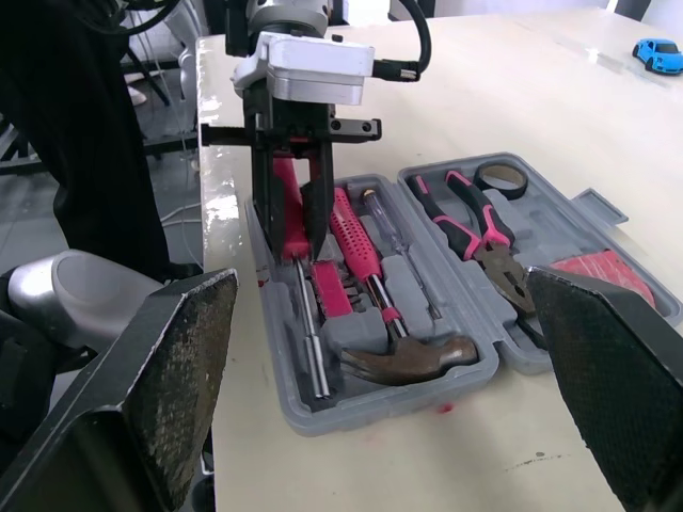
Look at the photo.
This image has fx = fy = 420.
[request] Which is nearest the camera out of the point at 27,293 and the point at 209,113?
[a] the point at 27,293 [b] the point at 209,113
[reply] a
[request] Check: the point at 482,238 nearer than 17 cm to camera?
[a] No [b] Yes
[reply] a
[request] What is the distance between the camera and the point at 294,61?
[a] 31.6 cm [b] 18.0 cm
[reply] b
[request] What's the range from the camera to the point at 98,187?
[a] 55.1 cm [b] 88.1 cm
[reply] b
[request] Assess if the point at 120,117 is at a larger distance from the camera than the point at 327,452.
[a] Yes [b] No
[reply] a
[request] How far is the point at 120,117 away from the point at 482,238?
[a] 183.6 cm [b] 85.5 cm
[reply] b
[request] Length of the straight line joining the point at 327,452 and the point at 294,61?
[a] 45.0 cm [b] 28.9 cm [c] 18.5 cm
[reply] c
